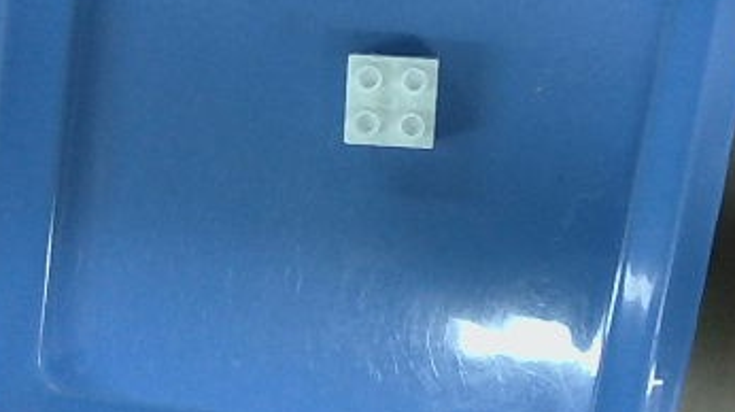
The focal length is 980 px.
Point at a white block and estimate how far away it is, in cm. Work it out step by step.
Position in the image: (394, 92)
Edge pixels: (347, 99), (437, 104)
Apparent size = sqrt((437 - 347)^2 + (104 - 99)^2) = 90 px
Real size: about 3.1 cm
Distance = focal length * real size / apparent size = 980 * 3.1 / 90 = 33.8 cm
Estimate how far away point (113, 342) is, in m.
0.381
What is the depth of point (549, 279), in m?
0.378
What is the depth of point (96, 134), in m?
0.369
